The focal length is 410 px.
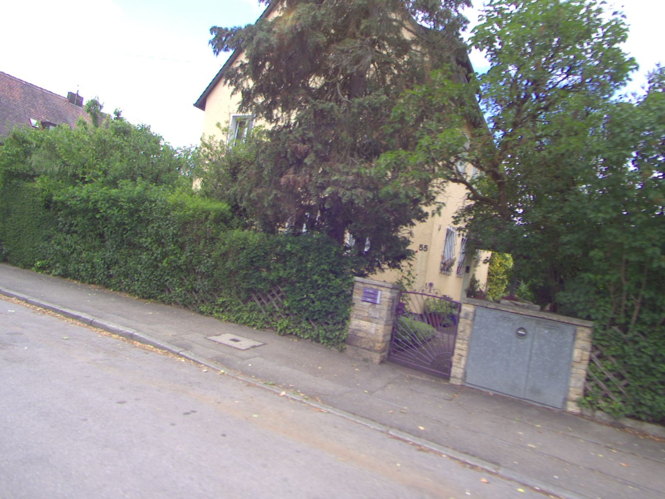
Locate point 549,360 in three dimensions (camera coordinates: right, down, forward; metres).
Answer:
(2.75, 1.35, 5.12)

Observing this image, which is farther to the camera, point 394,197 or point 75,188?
point 75,188

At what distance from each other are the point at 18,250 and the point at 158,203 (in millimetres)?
5721

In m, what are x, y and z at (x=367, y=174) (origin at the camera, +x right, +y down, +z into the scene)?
(0.48, -1.01, 5.72)

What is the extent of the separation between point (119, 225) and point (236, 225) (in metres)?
2.82

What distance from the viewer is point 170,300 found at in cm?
828

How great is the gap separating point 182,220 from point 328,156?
3.26 m

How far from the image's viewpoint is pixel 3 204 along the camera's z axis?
11219 millimetres

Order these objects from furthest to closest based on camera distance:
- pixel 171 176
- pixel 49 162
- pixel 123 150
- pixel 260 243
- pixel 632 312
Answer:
pixel 49 162 → pixel 123 150 → pixel 171 176 → pixel 260 243 → pixel 632 312

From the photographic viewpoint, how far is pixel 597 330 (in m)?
4.88

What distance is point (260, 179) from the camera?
705 centimetres

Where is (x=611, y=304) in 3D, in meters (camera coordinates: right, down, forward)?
(3.45, 0.66, 4.98)

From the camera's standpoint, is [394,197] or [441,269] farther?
[441,269]

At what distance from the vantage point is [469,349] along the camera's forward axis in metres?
5.59

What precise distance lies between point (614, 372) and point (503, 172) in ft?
9.03

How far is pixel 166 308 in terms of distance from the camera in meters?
8.04

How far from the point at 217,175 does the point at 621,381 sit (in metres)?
7.54

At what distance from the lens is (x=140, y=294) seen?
339 inches

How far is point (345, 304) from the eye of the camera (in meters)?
6.50

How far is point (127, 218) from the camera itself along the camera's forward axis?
855 cm

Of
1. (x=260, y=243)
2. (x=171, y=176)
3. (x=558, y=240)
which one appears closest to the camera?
(x=558, y=240)

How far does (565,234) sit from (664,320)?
4.73 feet

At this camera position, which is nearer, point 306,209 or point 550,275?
point 550,275
